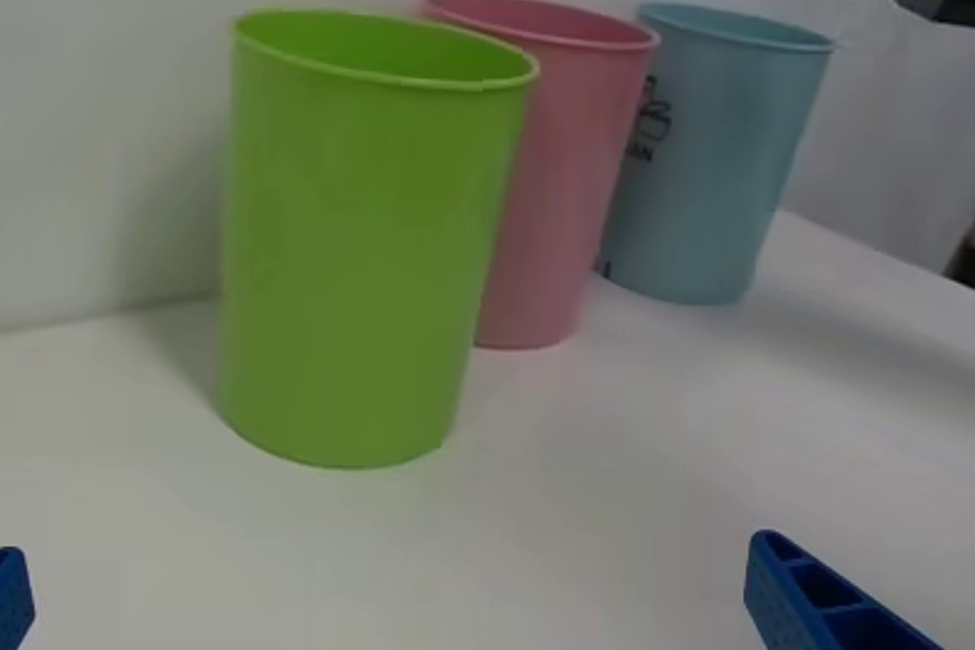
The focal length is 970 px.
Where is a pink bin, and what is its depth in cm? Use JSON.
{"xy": [552, 171], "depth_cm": 58.2}
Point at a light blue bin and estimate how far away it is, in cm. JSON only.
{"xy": [710, 156], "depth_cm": 69.3}
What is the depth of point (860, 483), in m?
0.548
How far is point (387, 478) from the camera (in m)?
0.506
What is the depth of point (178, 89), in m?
0.589
